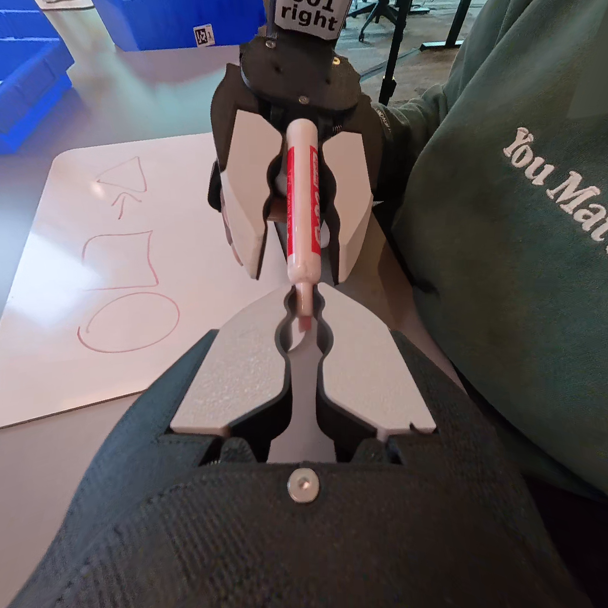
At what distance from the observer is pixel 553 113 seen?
6.05 inches

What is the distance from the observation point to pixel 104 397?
182 millimetres

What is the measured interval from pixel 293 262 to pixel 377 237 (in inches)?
6.44

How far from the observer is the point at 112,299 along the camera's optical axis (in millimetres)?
221

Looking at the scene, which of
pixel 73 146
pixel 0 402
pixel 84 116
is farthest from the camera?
pixel 84 116

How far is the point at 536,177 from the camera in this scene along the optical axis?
160mm

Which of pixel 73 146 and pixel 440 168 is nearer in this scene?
pixel 440 168

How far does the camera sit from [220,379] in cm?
7.6

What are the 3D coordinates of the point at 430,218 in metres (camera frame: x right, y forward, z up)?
(0.105, 0.218, 0.070)

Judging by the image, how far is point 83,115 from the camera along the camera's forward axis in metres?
0.37

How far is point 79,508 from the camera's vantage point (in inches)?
1.96

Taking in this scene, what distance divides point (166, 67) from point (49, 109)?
0.650 ft

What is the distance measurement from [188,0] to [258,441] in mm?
733

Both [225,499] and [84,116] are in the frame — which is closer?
[225,499]

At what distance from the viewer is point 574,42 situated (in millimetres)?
149

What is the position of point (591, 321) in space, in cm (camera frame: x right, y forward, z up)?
(14.4, 13.2, -0.9)

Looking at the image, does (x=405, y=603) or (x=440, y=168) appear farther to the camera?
(x=440, y=168)

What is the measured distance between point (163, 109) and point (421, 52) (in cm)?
315.8

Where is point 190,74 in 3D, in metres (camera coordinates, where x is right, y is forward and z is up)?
(-0.189, 0.442, 0.381)

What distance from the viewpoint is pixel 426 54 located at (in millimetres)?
2409

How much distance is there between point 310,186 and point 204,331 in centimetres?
13.6

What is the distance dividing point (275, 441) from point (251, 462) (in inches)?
4.97

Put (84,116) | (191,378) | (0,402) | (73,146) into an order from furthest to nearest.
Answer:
1. (84,116)
2. (73,146)
3. (0,402)
4. (191,378)
